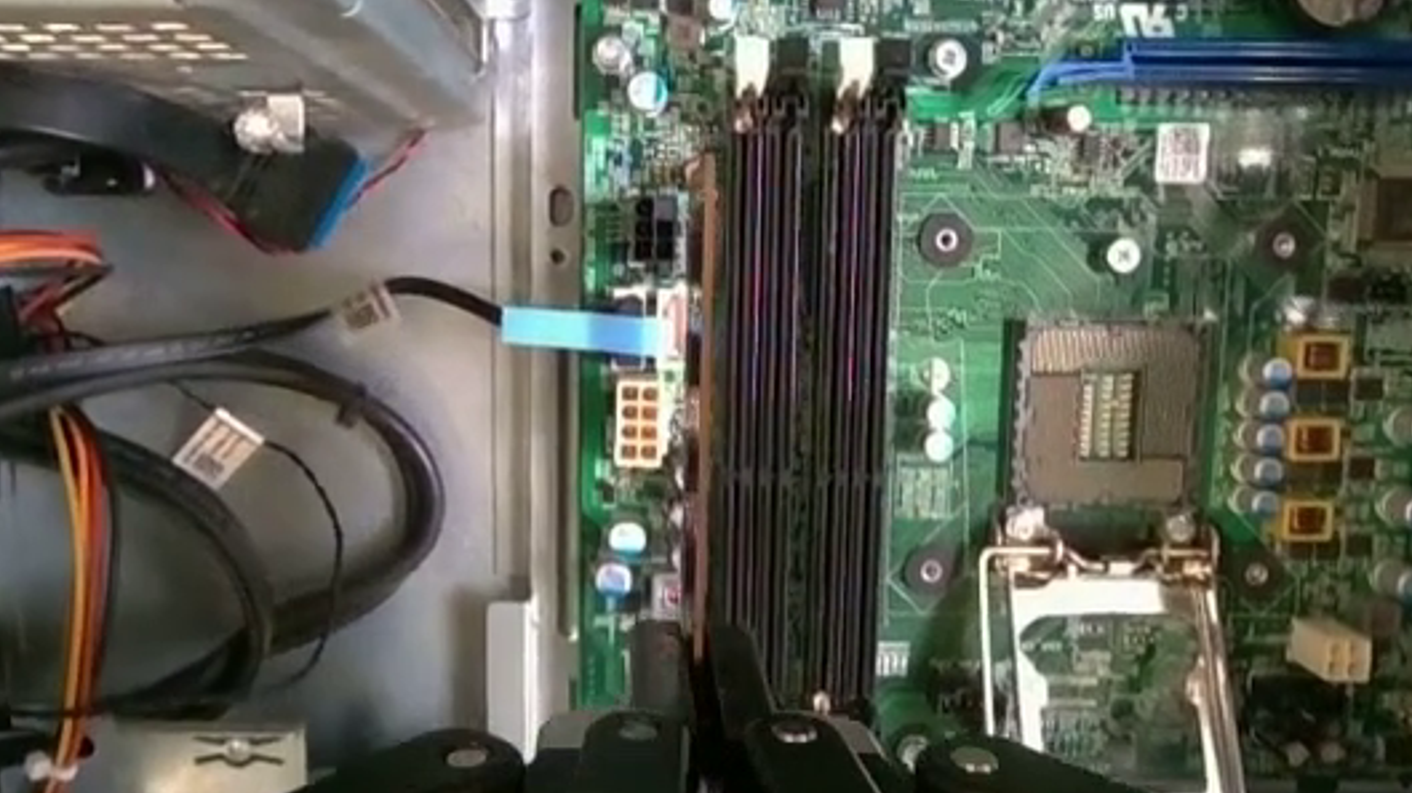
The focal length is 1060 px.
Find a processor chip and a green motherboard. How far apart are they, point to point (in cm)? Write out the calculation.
Processor chip: at (1109, 391), depth ≈ 23.5 cm
Green motherboard: at (1026, 118), depth ≈ 22.9 cm
Offset across the image ≈ 6.3 cm
Depth offset = 23.5 - 22.9 = 0.6 cm
Distance = √(offset across the image² + depth offset²) = √(6.3² + 0.6²) = 6.3 cm
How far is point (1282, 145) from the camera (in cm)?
23.0
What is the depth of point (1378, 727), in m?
0.244
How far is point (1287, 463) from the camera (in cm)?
23.6
